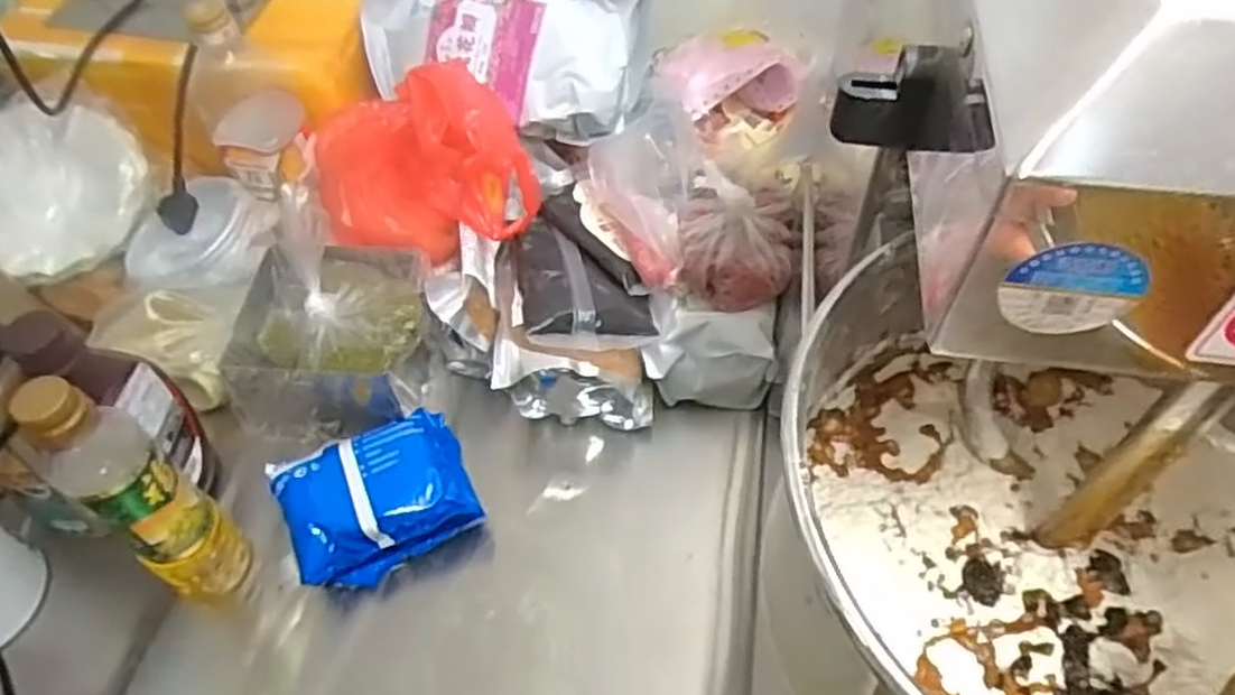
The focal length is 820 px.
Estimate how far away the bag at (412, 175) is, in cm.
70.7
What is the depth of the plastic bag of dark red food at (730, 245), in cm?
69.9
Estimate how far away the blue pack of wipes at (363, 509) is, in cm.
62.9
